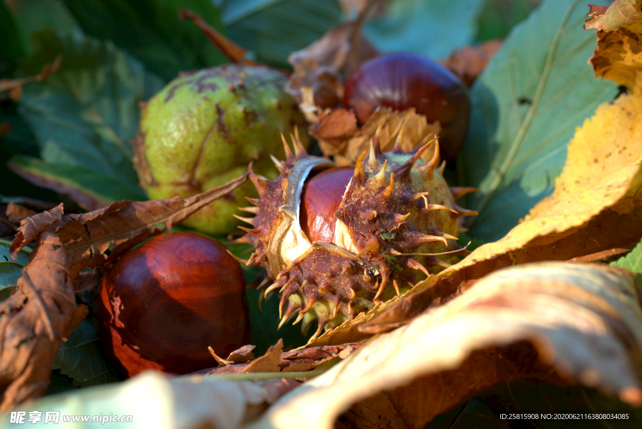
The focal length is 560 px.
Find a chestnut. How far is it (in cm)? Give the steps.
Position in the image: (173, 305)
Endpoints: (100, 336), (242, 275)
Size in pixels = √((242 − 100)² + (336 − 275)²) = 155 px
Real size ≈ 3.0 cm
Distance from the camera = focal length × real size ÷ size in pixels = 560 × 3.0 ÷ 155 = 10.8 cm
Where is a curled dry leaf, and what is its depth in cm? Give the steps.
Position in the image: (123, 226)
Endpoints: (11, 249), (244, 180)
Size in pixels = √((244 − 11)² + (249 − 180)²) = 243 px
Real size ≈ 5.0 cm
Distance from the camera = focal length × real size ÷ size in pixels = 560 × 5.0 ÷ 243 = 11.5 cm
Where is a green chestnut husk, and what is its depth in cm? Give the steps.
Position in the image: (214, 137)
Endpoints: (148, 194), (285, 75)
Size in pixels = √((285 − 148)² + (194 − 75)²) = 181 px
Real size ≈ 4.5 cm
Distance from the camera = focal length × real size ÷ size in pixels = 560 × 4.5 ÷ 181 = 13.9 cm
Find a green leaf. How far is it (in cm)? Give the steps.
Position in the image: (87, 112)
Endpoints: (71, 34), (111, 199)
Size in pixels = √((111 − 71)² + (199 − 34)²) = 170 px
Real size ≈ 5.3 cm
Distance from the camera = focal length × real size ÷ size in pixels = 560 × 5.3 ÷ 170 = 17.5 cm
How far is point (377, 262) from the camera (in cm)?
10.1
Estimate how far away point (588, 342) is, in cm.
7.0
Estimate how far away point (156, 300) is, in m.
0.106
